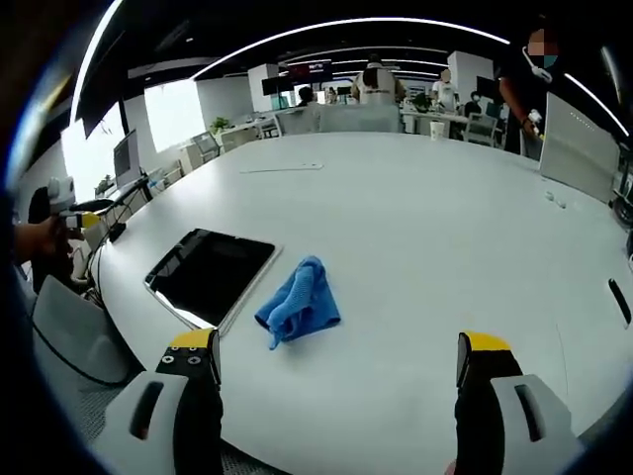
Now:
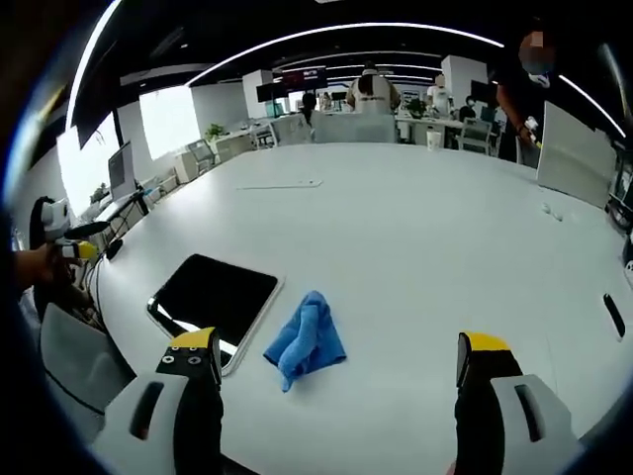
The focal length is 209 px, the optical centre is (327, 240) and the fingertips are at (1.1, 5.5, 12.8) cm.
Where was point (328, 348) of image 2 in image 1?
[322, 310]
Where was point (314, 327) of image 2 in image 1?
[308, 287]
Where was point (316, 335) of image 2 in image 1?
[311, 297]
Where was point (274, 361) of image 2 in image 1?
[265, 322]
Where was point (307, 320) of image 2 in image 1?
[301, 279]
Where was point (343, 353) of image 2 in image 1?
[337, 315]
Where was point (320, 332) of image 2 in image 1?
[315, 294]
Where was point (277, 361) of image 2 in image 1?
[267, 320]
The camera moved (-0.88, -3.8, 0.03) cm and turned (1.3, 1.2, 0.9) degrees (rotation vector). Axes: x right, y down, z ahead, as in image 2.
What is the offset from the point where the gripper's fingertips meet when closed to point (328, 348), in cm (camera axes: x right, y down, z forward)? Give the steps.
Match in image 1: (322, 310)
Lens distortion: too large to triangulate
Depth by eye ≈ 19.5 cm
Right of the camera ≈ 0.1 cm
Down from the camera ≈ 11.1 cm
Offset = (right, down, depth) − fingertips = (0.1, 11.1, 19.5) − (1.1, 5.5, 12.8) = (-1.0, 5.6, 6.7) cm
Between the fingers? no
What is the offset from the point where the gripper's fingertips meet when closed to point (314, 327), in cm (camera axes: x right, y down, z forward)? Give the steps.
Match in image 1: (308, 287)
Lens distortion: too large to triangulate
Depth by eye ≈ 19.8 cm
Right of the camera ≈ -1.3 cm
Down from the camera ≈ 8.8 cm
Offset = (right, down, depth) − fingertips = (-1.3, 8.8, 19.8) − (1.1, 5.5, 12.8) = (-2.4, 3.3, 7.0) cm
Between the fingers? no
